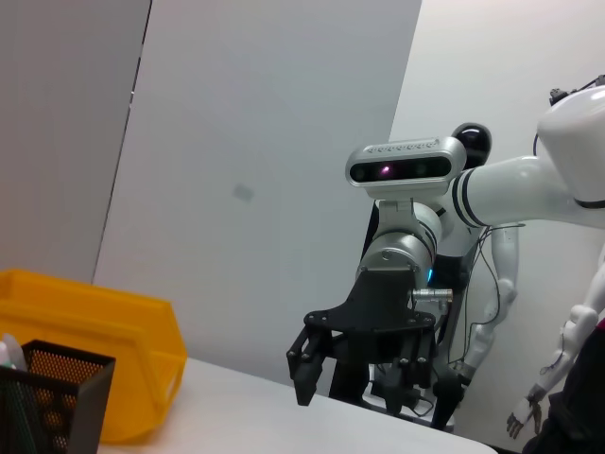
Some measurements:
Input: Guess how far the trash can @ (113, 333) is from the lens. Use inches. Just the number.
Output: 20.9
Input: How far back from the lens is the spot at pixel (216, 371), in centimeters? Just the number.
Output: 82.5
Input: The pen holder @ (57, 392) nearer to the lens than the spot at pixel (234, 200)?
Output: yep
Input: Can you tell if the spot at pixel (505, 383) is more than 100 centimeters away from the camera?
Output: yep
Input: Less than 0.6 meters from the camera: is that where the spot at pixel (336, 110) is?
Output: nope
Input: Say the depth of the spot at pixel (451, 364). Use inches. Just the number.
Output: 94.1
